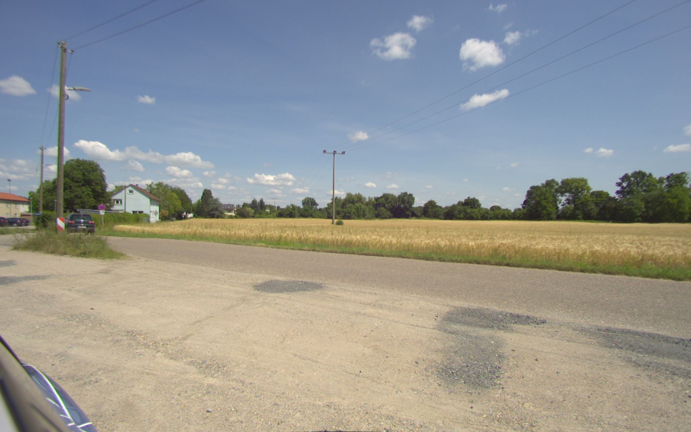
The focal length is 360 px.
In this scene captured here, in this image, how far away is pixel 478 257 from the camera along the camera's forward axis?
10.6 metres

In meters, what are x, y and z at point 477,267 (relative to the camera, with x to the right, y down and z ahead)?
(3.67, 1.37, 9.60)

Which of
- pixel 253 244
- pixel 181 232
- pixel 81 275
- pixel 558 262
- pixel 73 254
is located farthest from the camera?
pixel 181 232

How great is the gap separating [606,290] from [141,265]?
37.4 feet

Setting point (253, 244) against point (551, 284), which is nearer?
point (551, 284)

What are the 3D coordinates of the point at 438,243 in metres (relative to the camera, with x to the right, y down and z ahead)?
(3.54, 1.02, 12.91)

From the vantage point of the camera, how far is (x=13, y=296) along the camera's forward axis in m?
6.57

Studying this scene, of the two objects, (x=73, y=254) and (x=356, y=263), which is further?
(x=73, y=254)

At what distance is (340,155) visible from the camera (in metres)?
62.0

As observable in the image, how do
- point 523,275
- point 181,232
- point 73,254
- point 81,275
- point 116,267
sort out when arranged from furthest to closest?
point 181,232 > point 73,254 > point 116,267 > point 81,275 > point 523,275

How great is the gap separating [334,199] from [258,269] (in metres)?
52.3

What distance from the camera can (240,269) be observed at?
9407mm

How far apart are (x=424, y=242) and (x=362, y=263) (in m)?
3.67

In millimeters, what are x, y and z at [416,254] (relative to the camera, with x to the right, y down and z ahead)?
(2620, 1322, 12367)

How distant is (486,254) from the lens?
465 inches

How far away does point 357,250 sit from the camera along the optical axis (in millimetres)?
13127

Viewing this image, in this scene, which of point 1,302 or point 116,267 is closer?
point 1,302

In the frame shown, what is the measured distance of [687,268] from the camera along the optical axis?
8.12 metres

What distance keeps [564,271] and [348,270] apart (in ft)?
17.7

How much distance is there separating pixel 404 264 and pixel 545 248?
180 inches

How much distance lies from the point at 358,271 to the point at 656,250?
8614 millimetres

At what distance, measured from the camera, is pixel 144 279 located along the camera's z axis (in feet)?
27.3

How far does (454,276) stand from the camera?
8.06m
